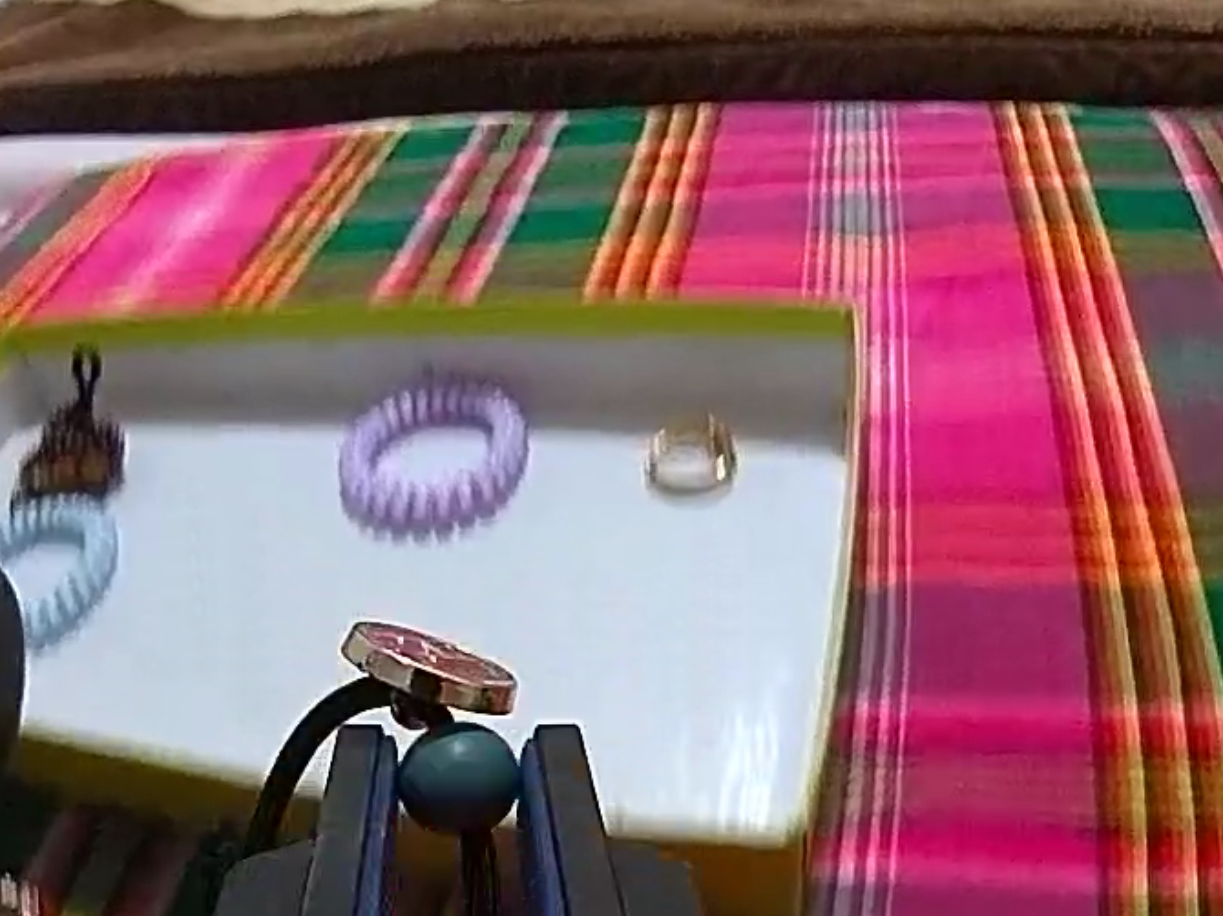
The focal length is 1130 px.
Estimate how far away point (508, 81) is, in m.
0.589
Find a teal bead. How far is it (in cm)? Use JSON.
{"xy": [459, 774], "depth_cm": 11.1}
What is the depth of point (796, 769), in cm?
20.5
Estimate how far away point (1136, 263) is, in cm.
29.6
